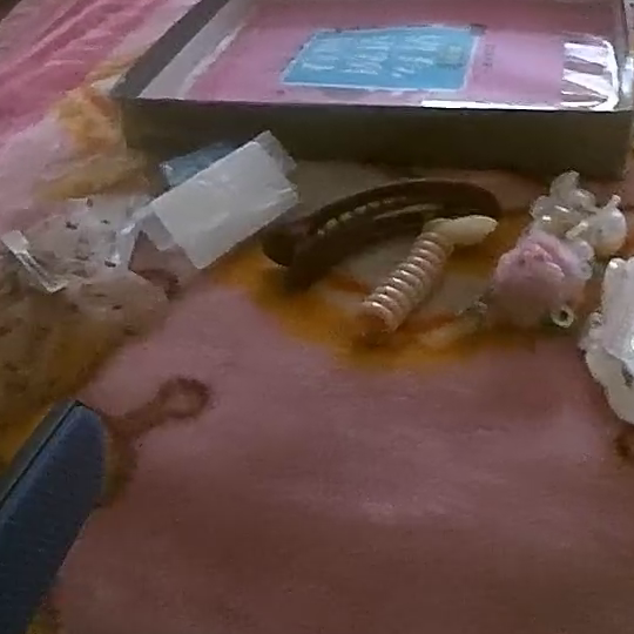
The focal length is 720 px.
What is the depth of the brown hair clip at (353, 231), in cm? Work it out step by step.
Physical size ~ 10.0 cm
Endpoints: (273, 261), (479, 185)
Apparent size = sqrt((479 - 273)**2 + (261 - 185)**2) = 220 px
Depth = focal length * physical size / apparent size = 720 * 10.0 / 220 = 32.7 cm
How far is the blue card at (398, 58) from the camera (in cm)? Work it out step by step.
Physical size ~ 12.4 cm
Endpoints: (292, 58), (471, 58)
Apparent size = 471 - 292 = 179 px
Depth = focal length * physical size / apparent size = 720 * 12.4 / 179 = 49.9 cm
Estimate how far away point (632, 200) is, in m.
0.353
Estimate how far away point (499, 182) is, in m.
0.372
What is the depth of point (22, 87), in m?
0.538
